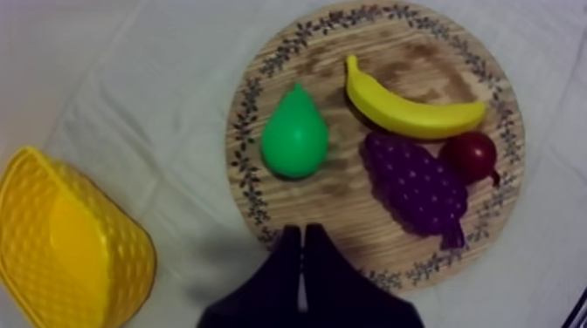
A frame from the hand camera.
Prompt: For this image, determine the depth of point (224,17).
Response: 39.2 centimeters

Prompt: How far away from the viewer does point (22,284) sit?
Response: 31.6 centimeters

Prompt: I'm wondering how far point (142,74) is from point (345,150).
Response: 28.0 centimeters

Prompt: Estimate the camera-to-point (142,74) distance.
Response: 40.5 centimeters

